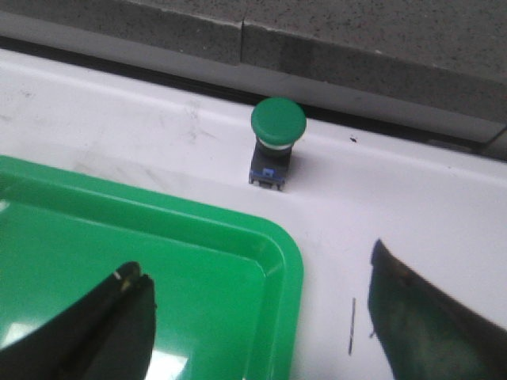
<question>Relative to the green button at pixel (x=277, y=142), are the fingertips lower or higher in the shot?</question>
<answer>lower</answer>
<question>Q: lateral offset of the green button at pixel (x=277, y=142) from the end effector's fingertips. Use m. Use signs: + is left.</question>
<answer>-0.014</answer>
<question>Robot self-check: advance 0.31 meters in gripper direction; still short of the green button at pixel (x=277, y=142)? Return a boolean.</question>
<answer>false</answer>
